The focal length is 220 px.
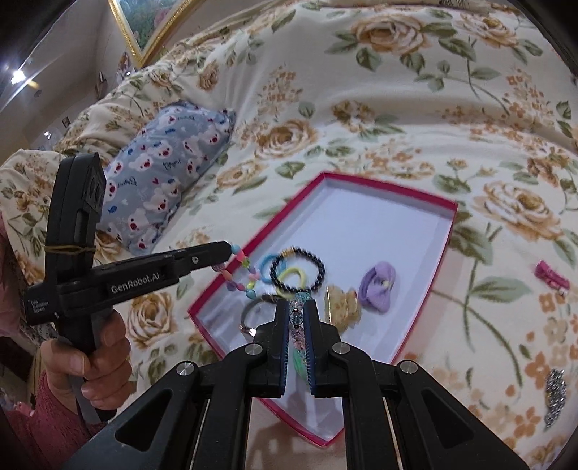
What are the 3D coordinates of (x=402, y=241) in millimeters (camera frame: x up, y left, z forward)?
(8, -127, 238)

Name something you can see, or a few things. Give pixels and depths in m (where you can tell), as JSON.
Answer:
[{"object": "blue bear-print pillow", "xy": [169, 169], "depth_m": 0.531}, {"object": "pink hair clip", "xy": [551, 274]}, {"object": "lilac scrunchie", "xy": [378, 289], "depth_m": 0.196}, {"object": "black bead bracelet", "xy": [297, 273]}, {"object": "clear crystal bead bracelet", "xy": [296, 318]}]

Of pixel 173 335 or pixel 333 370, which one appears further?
pixel 173 335

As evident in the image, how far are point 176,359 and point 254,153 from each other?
53.6cm

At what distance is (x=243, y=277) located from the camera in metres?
0.28

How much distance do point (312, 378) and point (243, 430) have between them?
1.27 inches

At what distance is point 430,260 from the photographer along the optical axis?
0.21 m

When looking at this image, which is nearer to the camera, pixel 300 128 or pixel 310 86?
pixel 310 86

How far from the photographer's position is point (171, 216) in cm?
57.4

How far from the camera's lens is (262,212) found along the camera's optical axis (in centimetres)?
37.5

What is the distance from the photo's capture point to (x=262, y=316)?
235mm

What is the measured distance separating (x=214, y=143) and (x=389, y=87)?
538 mm

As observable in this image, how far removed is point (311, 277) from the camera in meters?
0.25

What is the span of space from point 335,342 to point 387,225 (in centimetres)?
21.4

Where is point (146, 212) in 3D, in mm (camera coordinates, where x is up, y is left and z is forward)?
(95, 389, 495)

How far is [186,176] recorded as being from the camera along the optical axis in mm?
591

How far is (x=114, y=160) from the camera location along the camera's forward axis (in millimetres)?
462
